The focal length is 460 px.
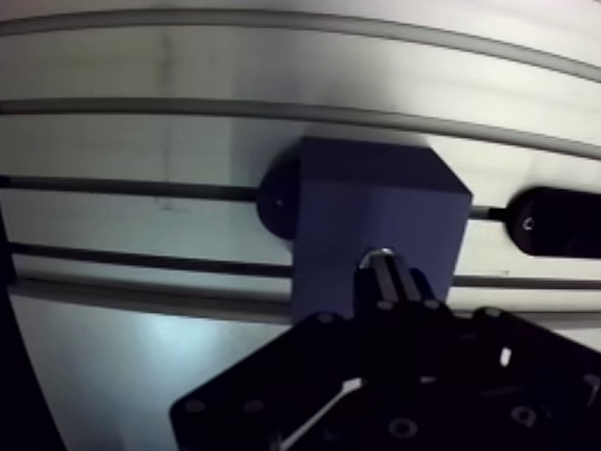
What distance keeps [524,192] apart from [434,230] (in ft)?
0.348

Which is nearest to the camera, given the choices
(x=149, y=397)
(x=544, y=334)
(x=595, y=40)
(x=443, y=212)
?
(x=544, y=334)

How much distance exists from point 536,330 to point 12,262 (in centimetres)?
32.3

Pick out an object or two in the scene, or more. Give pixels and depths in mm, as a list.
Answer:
- slotted table (148, 349): 301 mm
- bolt (379, 257): 175 mm
- blue block (376, 210): 193 mm

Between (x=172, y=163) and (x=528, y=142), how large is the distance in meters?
0.214

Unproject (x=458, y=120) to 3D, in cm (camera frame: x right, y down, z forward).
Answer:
(8.9, -5.9, 24.4)

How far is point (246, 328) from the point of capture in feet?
0.955

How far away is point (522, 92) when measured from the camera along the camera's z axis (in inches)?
9.30

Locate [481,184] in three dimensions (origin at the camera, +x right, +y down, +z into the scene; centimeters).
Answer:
(10.9, -2.5, 26.1)

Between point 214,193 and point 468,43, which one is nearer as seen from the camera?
point 468,43

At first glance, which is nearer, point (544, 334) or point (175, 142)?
point (544, 334)

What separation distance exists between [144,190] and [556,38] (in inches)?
10.29

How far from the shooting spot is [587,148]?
0.836ft

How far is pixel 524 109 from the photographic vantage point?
0.789 feet

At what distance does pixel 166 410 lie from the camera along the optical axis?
1.078 ft

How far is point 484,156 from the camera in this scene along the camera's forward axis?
0.831 ft

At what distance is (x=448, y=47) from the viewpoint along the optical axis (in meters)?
0.229

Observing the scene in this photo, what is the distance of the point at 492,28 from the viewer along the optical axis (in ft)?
0.724
